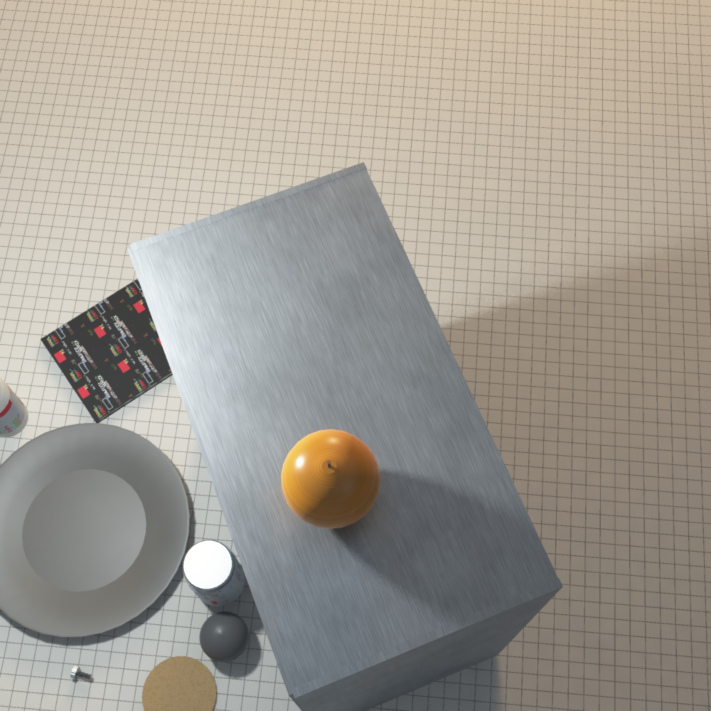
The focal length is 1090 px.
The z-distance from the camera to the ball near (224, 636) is 1.22 metres.
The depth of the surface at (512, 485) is 0.87 metres.
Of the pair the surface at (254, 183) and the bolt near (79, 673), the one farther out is the surface at (254, 183).
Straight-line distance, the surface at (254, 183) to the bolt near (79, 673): 0.68 metres.
